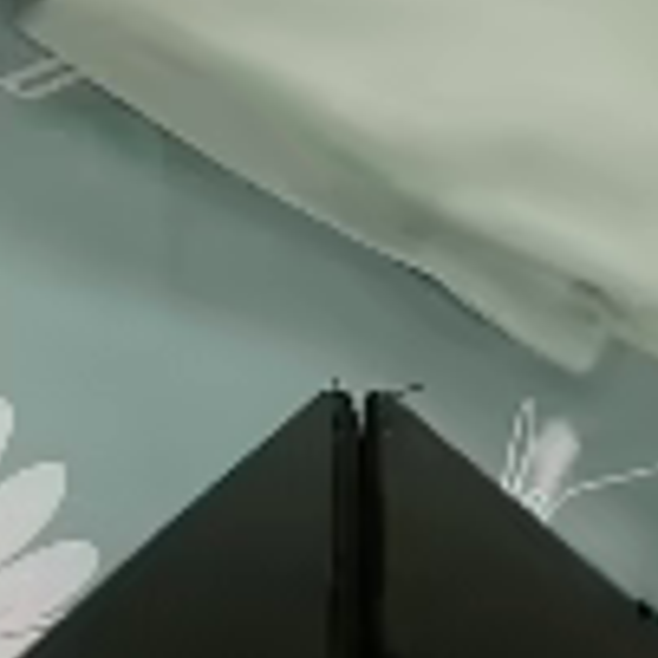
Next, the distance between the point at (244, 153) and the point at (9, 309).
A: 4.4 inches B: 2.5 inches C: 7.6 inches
B
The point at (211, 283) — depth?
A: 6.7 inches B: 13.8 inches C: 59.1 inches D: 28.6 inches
B
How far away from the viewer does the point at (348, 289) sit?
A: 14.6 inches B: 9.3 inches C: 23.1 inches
A
